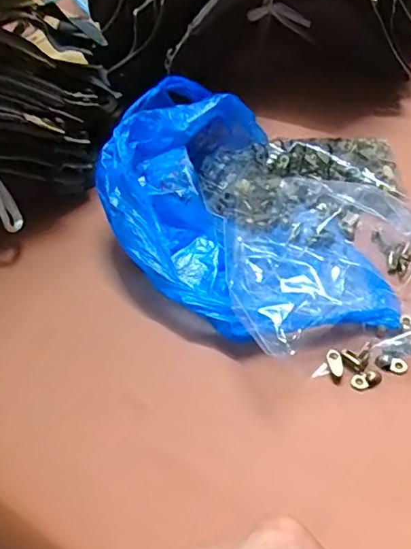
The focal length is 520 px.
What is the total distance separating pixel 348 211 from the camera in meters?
0.400

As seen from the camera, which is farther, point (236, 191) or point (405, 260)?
point (236, 191)

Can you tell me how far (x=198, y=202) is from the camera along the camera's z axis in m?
0.375

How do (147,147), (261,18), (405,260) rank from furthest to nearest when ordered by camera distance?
1. (261,18)
2. (147,147)
3. (405,260)

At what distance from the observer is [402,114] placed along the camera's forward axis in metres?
0.506

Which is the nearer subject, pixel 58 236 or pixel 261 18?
pixel 58 236

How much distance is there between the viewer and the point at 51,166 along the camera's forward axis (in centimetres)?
41.9

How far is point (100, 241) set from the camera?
1.409ft

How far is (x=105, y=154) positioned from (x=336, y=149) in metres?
0.189

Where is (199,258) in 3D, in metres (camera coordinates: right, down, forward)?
(-0.004, -0.011, 0.361)

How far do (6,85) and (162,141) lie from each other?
0.433 ft

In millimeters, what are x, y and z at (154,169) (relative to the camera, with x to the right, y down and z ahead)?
(-38, -80, 392)

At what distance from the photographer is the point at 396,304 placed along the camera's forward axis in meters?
0.341

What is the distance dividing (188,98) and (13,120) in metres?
0.142

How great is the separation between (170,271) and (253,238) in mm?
77

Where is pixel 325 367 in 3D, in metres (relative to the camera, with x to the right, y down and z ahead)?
(0.073, 0.056, 0.318)

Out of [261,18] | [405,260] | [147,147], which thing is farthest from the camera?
[261,18]

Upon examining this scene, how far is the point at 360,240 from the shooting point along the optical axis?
0.384 metres

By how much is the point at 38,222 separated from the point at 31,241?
18mm

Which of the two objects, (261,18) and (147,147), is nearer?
(147,147)

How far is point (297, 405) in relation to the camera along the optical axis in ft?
1.023

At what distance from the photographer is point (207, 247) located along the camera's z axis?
1.207 feet

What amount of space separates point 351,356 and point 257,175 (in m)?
0.181
